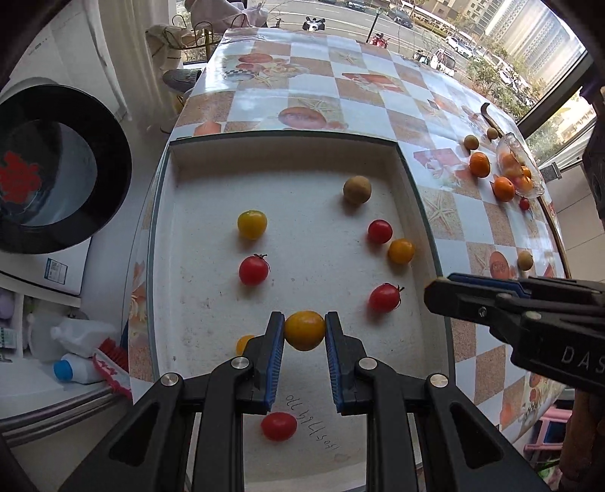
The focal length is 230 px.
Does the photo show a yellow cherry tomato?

yes

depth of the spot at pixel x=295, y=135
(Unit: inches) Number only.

7.0

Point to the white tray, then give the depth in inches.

x=287, y=151, 7.6 inches

